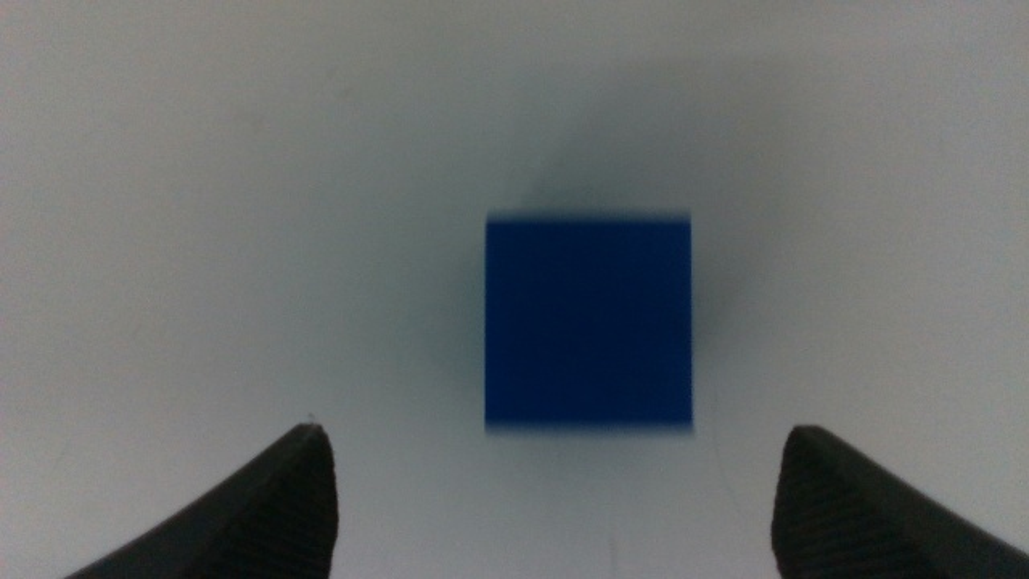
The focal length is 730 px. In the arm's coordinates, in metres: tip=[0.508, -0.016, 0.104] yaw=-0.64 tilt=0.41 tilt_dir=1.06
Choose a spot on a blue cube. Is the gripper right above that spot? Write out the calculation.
Blue cube: pixel (587, 324)
Where the gripper would land: (556, 434)
Error right in the image ~ 0.008 m
Error up in the image ~ 0.026 m
Image right, in the arm's axes = (cos(yaw), sin(yaw)) = (cos(-0.64), sin(-0.64)) = (0.802, -0.597)
Image up, in the arm's axes = (-sin(yaw), cos(yaw)) = (0.597, 0.802)
Move = error right * image right + error up * image up = 0.008 * (0.802, -0.597) + 0.026 * (0.597, 0.802) = (0.022, 0.016) m
New position = tip + move = (0.508, -0.016) + (0.022, 0.016) = (0.530, 0.000) m
Length of the move = sqrt(0.022**2 + 0.016**2) = 0.027 m
Lined up (within 0.02 m)? 0.027 >= 0.02, so no
